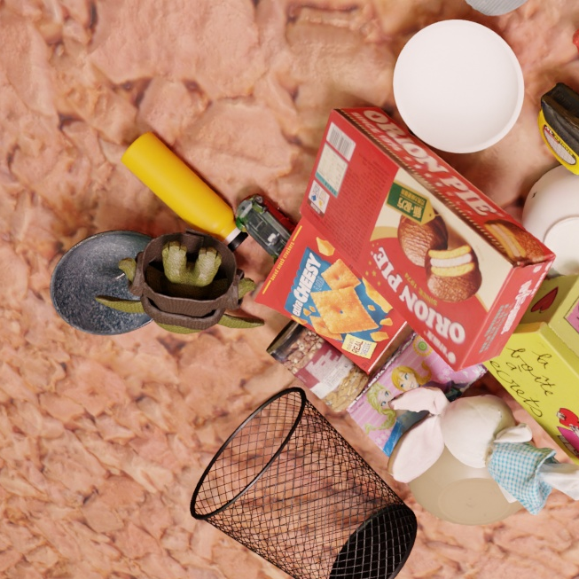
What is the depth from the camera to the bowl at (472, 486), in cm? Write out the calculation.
Edge pixels: (444, 449), (510, 516)
Actual size parallel to the image plane ≈ 10.5 cm
Apparent size = √((510 − 444)² + (516 − 449)²) = 94 px
Focal length ≈ 810 px
Distance from the camera = focal length × actual size / apparent size = 810 × 10.5 / 94 = 90.5 cm
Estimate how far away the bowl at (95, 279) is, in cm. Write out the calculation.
Edge pixels: (99, 232), (99, 335)
Actual size parallel to the image plane ≈ 11.4 cm
Apparent size = 335 − 232 = 103 px
Distance from the camera = focal length × actual size / apparent size = 810 × 11.4 / 103 = 89.7 cm
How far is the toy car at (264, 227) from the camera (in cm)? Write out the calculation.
Edge pixels: (241, 202), (287, 243)
Actual size parallel to the image plane ≈ 6.3 cm
Apparent size = √((287 − 241)² + (243 − 202)²) = 62 px
Distance from the camera = focal length × actual size / apparent size = 810 × 6.3 / 62 = 82.3 cm
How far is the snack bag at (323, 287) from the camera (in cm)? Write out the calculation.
Edge pixels: (277, 258), (403, 340)
Actual size parallel to the image plane ≈ 15.3 cm
Apparent size = √((403 − 277)² + (340 − 258)²) = 150 px
Distance from the camera = focal length × actual size / apparent size = 810 × 15.3 / 150 = 82.6 cm
